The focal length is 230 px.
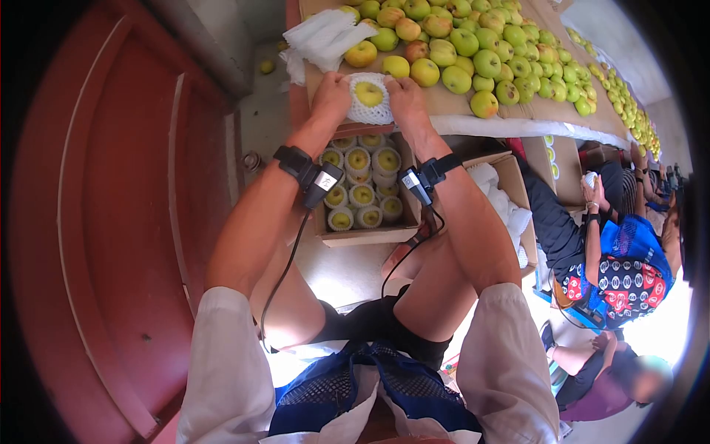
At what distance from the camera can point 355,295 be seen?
0.82m

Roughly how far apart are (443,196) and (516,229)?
477 millimetres

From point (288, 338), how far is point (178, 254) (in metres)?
0.32

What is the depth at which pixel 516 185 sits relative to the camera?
0.59m

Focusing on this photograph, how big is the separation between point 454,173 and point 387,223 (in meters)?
0.43

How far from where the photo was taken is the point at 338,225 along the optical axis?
2.317ft

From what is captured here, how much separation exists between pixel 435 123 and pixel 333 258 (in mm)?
580

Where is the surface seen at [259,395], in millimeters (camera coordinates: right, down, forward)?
(-101, 179, 182)

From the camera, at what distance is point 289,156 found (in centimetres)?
27.5

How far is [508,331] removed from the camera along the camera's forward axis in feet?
0.63

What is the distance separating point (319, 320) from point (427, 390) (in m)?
0.27

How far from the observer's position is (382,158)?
648 mm

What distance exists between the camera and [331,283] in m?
0.81

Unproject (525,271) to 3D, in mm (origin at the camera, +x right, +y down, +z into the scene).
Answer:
(587, 140, 599)

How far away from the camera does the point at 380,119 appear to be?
0.35 m

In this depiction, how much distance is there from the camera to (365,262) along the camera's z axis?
818 mm

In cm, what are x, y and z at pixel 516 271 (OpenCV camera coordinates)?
(22.9, 5.8, 25.3)

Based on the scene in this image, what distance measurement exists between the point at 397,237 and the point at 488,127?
0.36m
